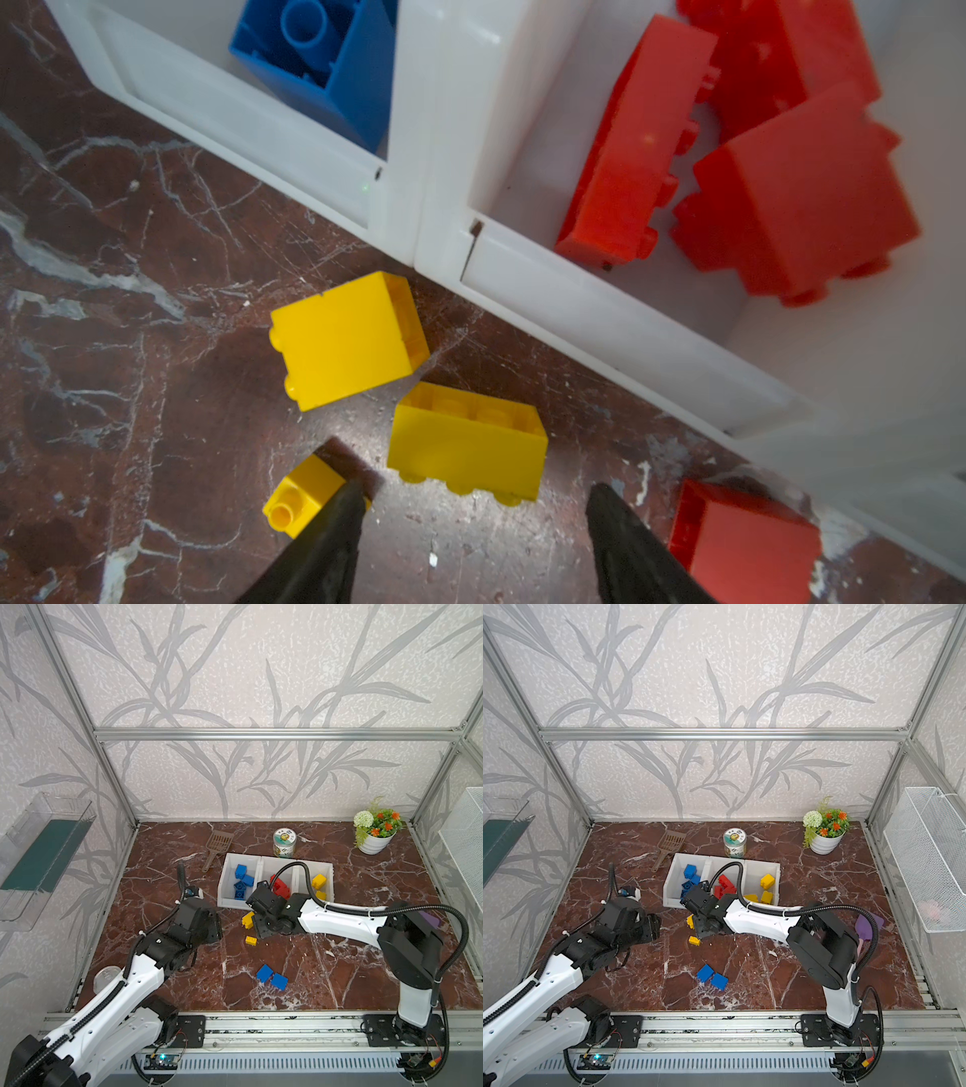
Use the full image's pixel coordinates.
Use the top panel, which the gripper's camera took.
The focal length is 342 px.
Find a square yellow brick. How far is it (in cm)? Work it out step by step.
Position in the image: (344, 339)
Edges: (330, 290), (365, 390)
Size in the image = √((365 − 330)² + (390 − 290)²) = 106 px
True size ≈ 3.2 cm
Distance from the camera = focal length × true size ÷ size in the image = 342 × 3.2 ÷ 106 = 10.3 cm
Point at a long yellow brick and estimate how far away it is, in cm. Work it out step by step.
Position in the image: (465, 444)
Edges: (392, 427), (544, 461)
Size in the image = √((544 − 392)² + (461 − 427)²) = 156 px
True size ≈ 4.8 cm
Distance from the camera = focal length × true size ÷ size in the image = 342 × 4.8 ÷ 156 = 10.5 cm
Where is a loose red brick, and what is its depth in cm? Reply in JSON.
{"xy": [742, 543], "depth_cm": 11.7}
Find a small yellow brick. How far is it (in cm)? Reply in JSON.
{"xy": [301, 497], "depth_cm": 12.2}
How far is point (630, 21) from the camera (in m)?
0.127
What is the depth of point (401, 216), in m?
0.093
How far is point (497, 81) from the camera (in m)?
0.061
